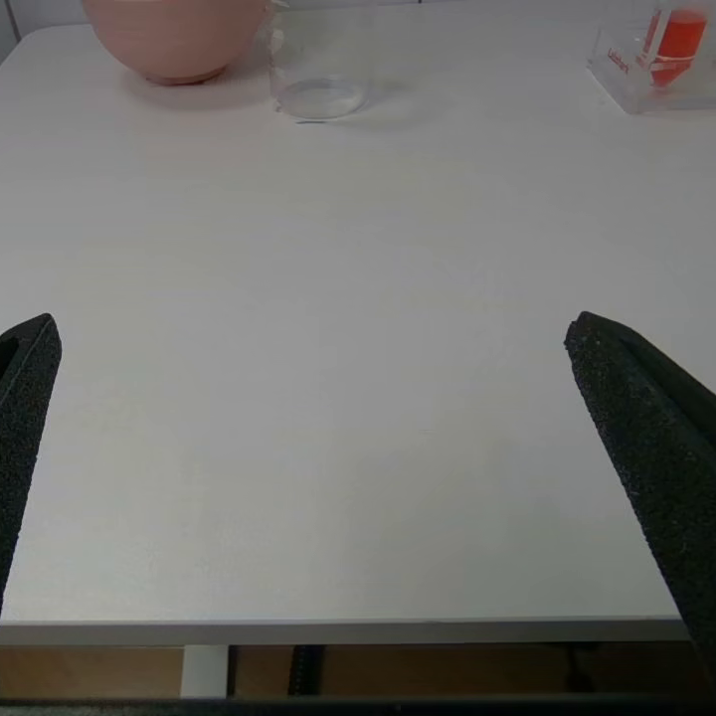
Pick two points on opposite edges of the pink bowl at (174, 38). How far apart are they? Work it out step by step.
True span: about 11.3 cm
Edges: (101, 42), (251, 42)
Span in pixels = 251 - 101 = 150 px
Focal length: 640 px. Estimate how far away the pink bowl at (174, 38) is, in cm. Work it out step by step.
Distance = focal length * true span / span in pixels = 640 * 11.3 / 150 = 48.2 cm
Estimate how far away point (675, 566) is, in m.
0.09
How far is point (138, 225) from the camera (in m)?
0.38
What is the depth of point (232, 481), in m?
0.25
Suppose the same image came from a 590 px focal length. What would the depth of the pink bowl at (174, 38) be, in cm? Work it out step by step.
Distance = focal length * true span / span in pixels = 590 * 11.3 / 150 = 44.4 cm
